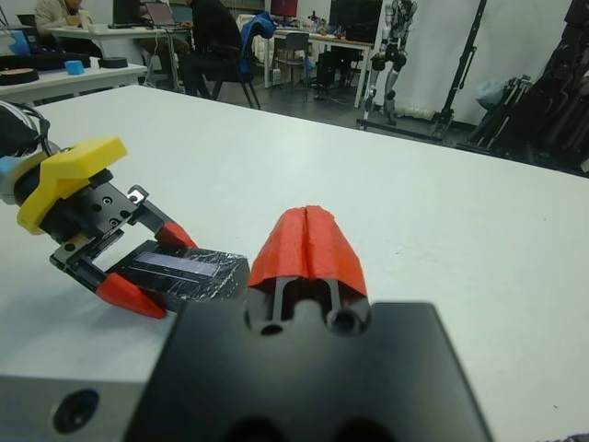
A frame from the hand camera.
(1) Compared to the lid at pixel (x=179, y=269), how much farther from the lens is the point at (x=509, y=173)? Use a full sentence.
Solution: The point at (x=509, y=173) is farther from the camera than the lid at pixel (x=179, y=269) by 29.9 cm.
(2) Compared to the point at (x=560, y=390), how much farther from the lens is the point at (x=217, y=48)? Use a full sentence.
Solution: The point at (x=217, y=48) is farther from the camera than the point at (x=560, y=390) by 217.4 cm.
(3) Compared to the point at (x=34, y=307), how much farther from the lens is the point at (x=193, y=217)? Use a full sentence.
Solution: The point at (x=193, y=217) is farther from the camera than the point at (x=34, y=307) by 11.6 cm.
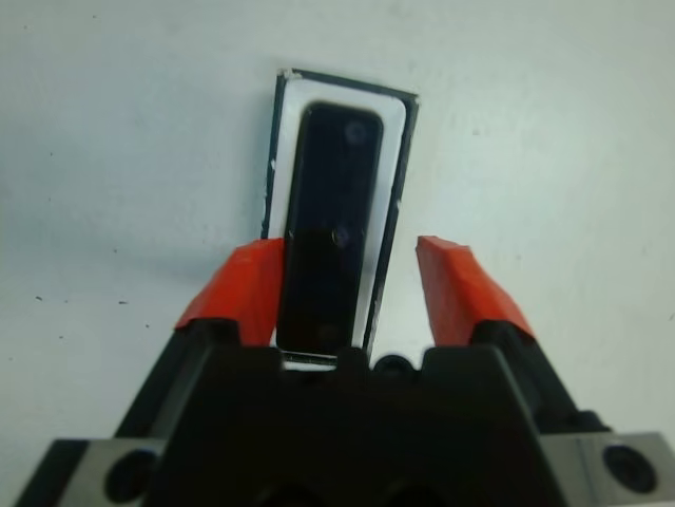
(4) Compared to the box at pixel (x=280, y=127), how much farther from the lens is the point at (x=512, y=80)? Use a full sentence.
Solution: The point at (x=512, y=80) is farther from the camera than the box at pixel (x=280, y=127) by 2.1 cm.
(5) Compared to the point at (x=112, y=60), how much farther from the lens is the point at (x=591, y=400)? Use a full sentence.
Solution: The point at (x=591, y=400) is farther from the camera than the point at (x=112, y=60) by 5.1 cm.
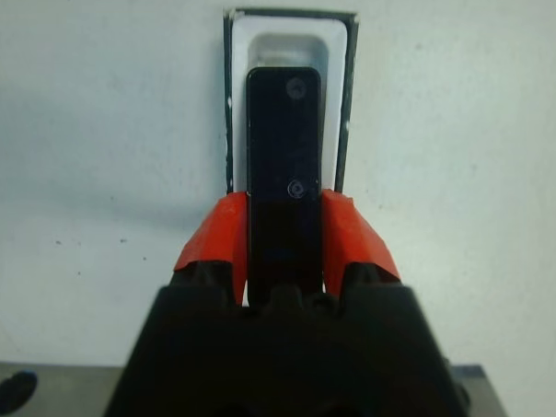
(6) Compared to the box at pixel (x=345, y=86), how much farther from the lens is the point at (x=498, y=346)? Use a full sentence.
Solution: The point at (x=498, y=346) is farther from the camera than the box at pixel (x=345, y=86) by 4.5 cm.
